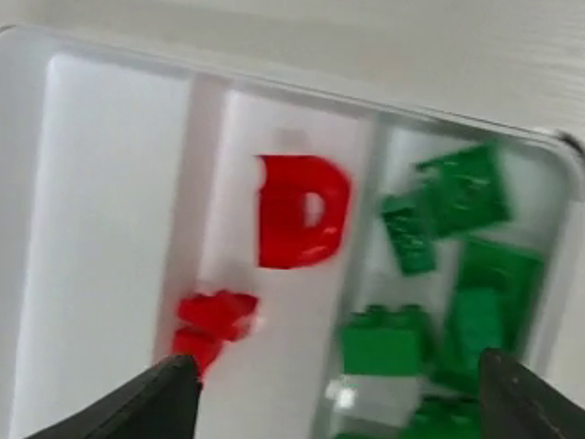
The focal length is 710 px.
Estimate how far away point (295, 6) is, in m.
0.308
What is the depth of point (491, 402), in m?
0.134
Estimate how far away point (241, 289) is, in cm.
32.8
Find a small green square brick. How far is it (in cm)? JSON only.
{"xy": [468, 198], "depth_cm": 26.8}
